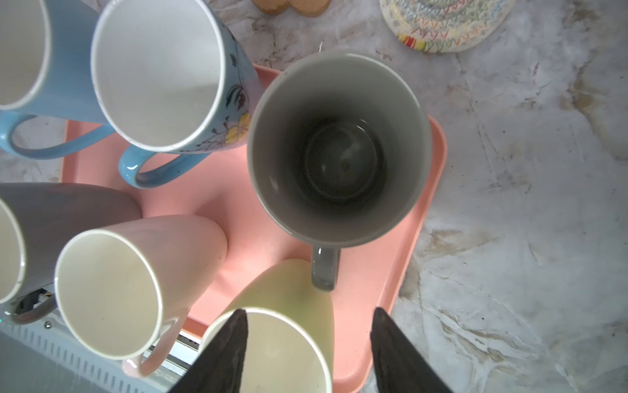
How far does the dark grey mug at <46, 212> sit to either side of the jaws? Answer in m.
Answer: Something like 0.198 metres to the left.
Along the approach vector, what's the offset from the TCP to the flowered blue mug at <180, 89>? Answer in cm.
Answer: I'd say 10.7 centimetres.
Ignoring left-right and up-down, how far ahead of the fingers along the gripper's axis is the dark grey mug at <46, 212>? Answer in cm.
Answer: 7.8 centimetres more.
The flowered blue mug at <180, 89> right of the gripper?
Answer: no
